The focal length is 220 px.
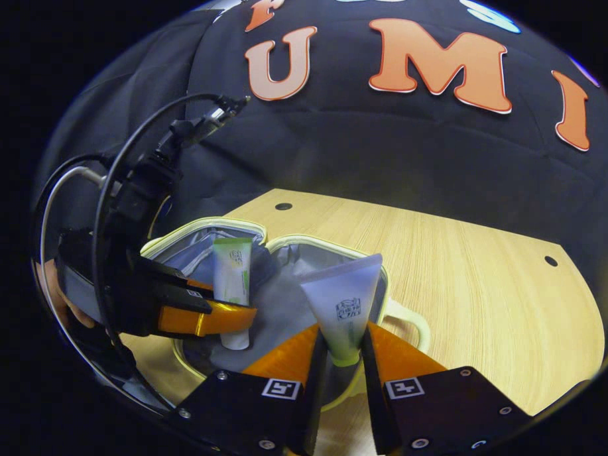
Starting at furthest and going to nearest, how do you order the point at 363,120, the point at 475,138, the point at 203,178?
1. the point at 203,178
2. the point at 363,120
3. the point at 475,138

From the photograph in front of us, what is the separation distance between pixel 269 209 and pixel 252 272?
369 mm

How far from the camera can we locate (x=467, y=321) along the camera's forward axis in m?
0.243

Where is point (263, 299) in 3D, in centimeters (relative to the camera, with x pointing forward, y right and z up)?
(32.3, -6.9, -12.9)

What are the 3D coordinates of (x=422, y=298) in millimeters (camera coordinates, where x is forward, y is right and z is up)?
(311, 201, -141)

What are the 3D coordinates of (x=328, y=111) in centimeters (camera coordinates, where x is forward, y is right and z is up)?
(52.6, 5.5, 38.2)

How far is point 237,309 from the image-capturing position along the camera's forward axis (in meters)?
0.200

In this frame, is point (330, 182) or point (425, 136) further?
point (330, 182)

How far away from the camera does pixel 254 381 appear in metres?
0.065

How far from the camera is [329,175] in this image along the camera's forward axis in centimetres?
66.9

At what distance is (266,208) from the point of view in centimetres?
67.9

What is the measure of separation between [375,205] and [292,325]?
511 millimetres

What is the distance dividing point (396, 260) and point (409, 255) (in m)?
0.040

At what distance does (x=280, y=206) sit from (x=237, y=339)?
52.3cm

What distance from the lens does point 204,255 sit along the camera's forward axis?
0.417m

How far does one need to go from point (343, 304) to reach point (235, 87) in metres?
0.868

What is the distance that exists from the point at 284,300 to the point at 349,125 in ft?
1.717

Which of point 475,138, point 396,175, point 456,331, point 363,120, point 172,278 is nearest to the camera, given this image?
point 172,278

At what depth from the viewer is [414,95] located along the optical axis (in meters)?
0.381

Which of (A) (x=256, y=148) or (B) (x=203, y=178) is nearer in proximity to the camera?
(A) (x=256, y=148)

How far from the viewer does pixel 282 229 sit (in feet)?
1.825

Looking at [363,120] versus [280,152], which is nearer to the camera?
[363,120]

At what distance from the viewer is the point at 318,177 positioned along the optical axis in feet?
2.278
